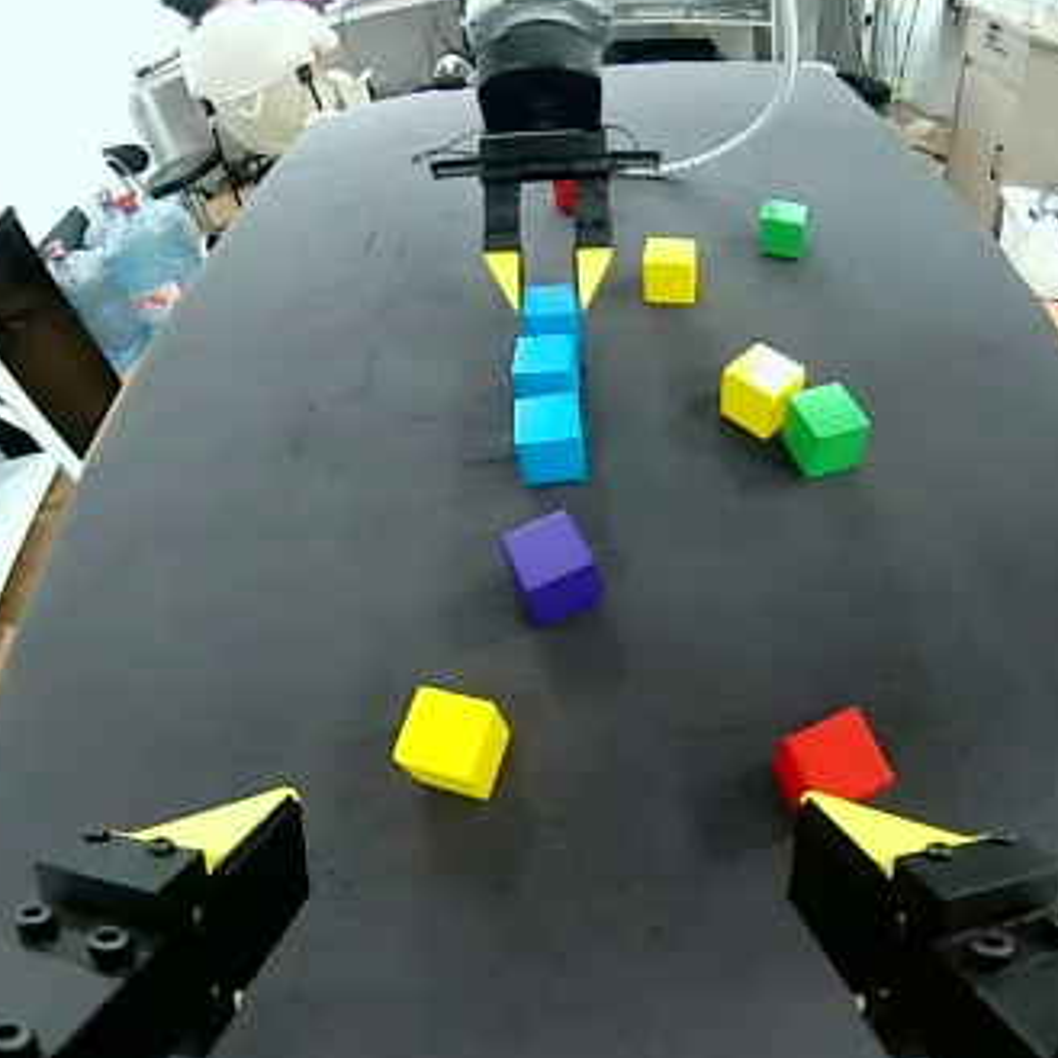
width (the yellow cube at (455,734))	4 cm
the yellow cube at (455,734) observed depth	23 cm
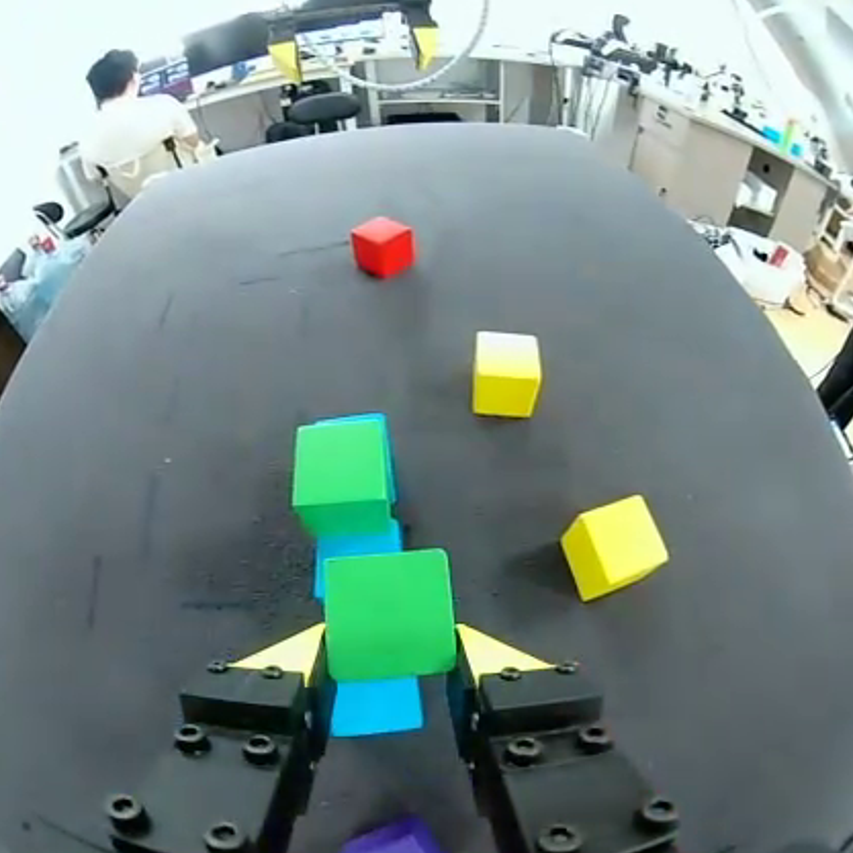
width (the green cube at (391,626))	3 cm
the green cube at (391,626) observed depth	10 cm
